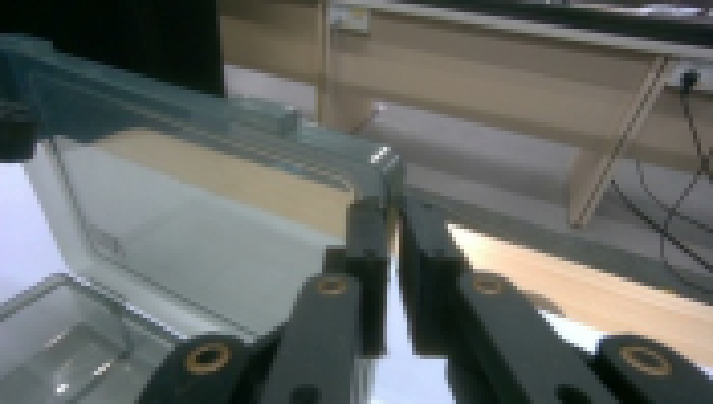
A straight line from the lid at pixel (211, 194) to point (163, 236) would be 54 millimeters long.
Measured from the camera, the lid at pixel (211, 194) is 178 millimeters away.
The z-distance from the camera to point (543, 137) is 1439 millimeters.
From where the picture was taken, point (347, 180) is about 124 millimeters away.
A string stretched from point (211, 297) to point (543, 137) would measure 1511 millimeters.
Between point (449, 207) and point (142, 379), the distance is 1446 millimeters.
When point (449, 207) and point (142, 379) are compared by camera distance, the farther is point (449, 207).
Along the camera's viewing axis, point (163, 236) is 208 millimeters out.
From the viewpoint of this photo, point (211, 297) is 214 millimeters away.
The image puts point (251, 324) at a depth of 210 millimeters.
